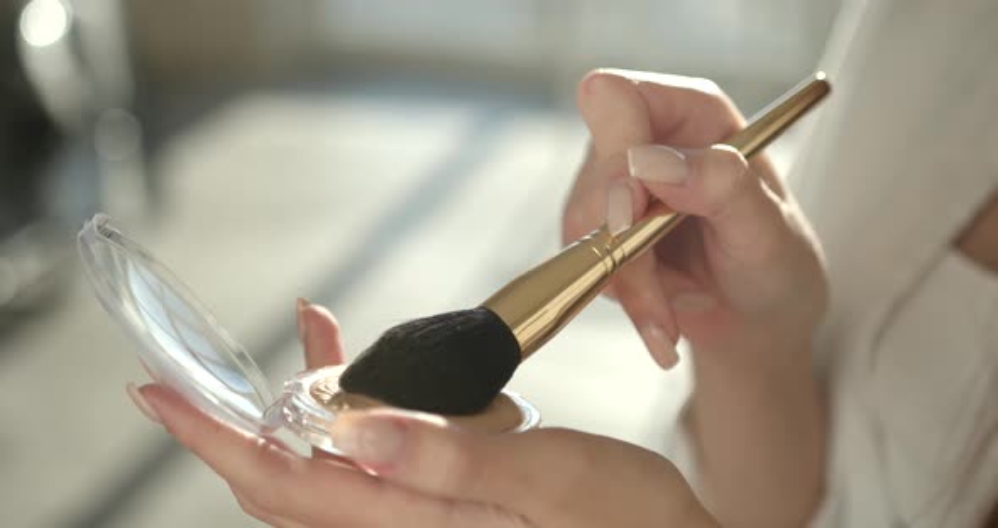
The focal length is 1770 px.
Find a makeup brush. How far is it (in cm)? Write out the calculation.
Location: (526, 303)
Edge pixels: (384, 401), (828, 90)
Size in the image = sqrt((828 - 384)**2 + (401 - 90)**2) = 542 px
Actual size ~ 15.6 cm
Depth = focal length * actual size / size in the image = 1770 * 15.6 / 542 = 50.9 cm
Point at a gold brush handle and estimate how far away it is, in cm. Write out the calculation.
Location: (611, 253)
Edge pixels: (509, 327), (828, 83)
Size in the image = sqrt((828 - 509)**2 + (327 - 83)**2) = 402 px
Actual size ~ 12.3 cm
Depth = focal length * actual size / size in the image = 1770 * 12.3 / 402 = 54.2 cm
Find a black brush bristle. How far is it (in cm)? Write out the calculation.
Location: (438, 363)
Edge pixels: (340, 379), (518, 349)
Size in the image = sqrt((518 - 340)**2 + (379 - 349)**2) = 181 px
Actual size ~ 5.1 cm
Depth = focal length * actual size / size in the image = 1770 * 5.1 / 181 = 49.9 cm
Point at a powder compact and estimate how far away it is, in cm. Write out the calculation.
Location: (224, 361)
Edge pixels: (88, 276), (528, 429)
Size in the image = sqrt((528 - 88)**2 + (429 - 276)**2) = 466 px
Actual size ~ 13.6 cm
Depth = focal length * actual size / size in the image = 1770 * 13.6 / 466 = 51.7 cm
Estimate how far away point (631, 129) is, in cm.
62.2
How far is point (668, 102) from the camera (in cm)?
64.8
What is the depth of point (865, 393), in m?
0.719
